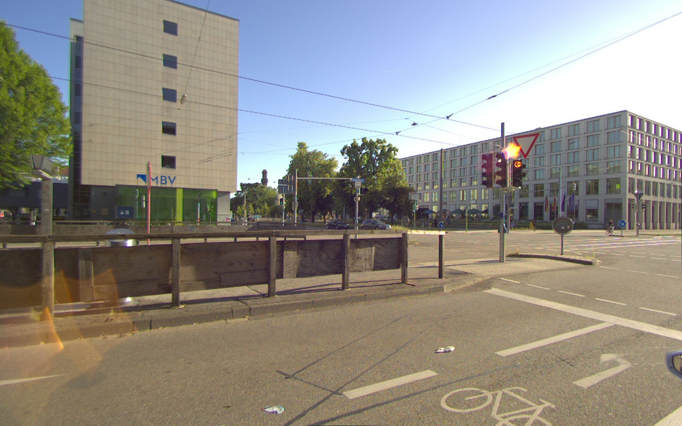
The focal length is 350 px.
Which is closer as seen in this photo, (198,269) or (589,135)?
(198,269)

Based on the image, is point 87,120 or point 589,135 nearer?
point 87,120

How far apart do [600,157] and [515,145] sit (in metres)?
79.5

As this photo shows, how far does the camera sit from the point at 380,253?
22.7ft

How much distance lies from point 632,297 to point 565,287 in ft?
3.76

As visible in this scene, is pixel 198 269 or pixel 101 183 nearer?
pixel 198 269

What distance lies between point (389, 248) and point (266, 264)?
8.45ft

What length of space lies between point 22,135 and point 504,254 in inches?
1201

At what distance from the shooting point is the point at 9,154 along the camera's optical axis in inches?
940

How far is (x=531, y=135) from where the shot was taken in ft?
35.2

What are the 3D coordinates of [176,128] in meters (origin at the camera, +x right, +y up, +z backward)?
(-17.31, 8.65, -36.10)

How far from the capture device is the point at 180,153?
36.3 metres

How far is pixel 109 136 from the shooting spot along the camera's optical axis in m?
33.2

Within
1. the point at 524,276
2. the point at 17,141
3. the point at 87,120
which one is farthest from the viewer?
the point at 87,120

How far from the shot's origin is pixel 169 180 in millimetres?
32192

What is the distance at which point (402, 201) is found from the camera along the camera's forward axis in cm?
5953

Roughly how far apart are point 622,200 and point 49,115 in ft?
293

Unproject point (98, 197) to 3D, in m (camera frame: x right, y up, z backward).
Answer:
(-23.18, 1.61, -33.08)

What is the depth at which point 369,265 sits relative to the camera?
6929mm

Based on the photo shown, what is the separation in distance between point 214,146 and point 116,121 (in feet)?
29.7

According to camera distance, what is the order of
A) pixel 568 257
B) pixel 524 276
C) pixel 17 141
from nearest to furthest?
pixel 524 276
pixel 568 257
pixel 17 141

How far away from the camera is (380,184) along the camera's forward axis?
6202 cm

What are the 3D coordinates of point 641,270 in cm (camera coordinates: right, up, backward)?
(853, -151, -1003)
